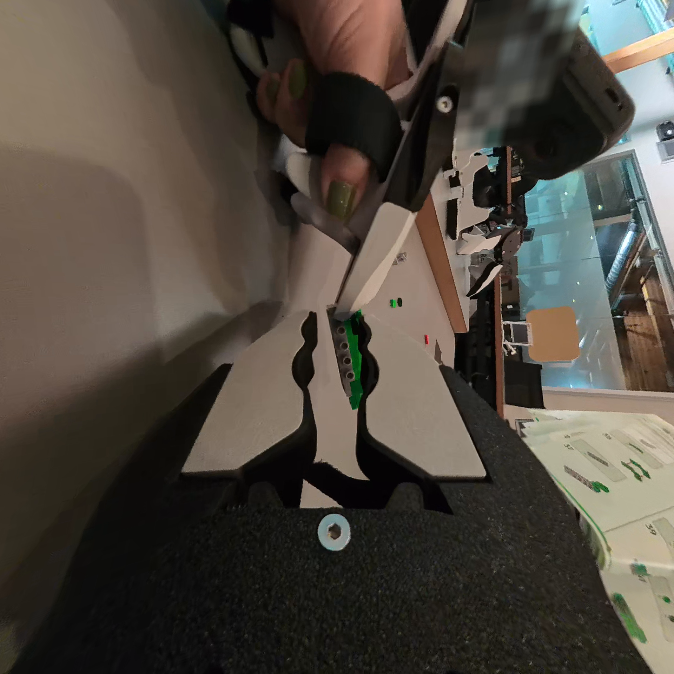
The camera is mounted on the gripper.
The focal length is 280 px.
Going by depth from the camera, is the spot at (287, 74) the nearer one relative to the instruction booklet at (616, 510)?

Yes.

Which sits further from the lens, the spot at (29, 242) or the spot at (241, 111)?

spot at (241, 111)

Looking at this photo, what's the depth of the spot at (43, 661) (centimeters)? Digits only.

3.9

Could you estimate how far the spot at (27, 225) is from the camera (centimeters)? Digits only.

7.8

distance from camera to the spot at (400, 338) (centimeters)? Digits only.

10.7

